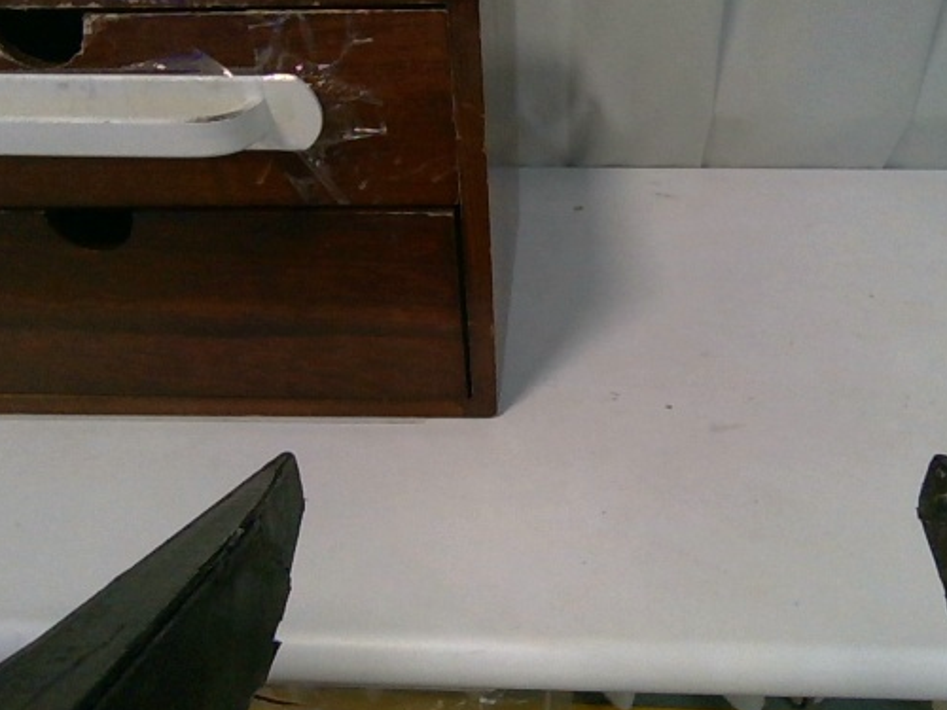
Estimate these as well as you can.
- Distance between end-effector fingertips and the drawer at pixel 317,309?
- 27.4 centimeters
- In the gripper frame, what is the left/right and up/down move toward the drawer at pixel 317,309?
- left 11.0 centimeters and down 10.8 centimeters
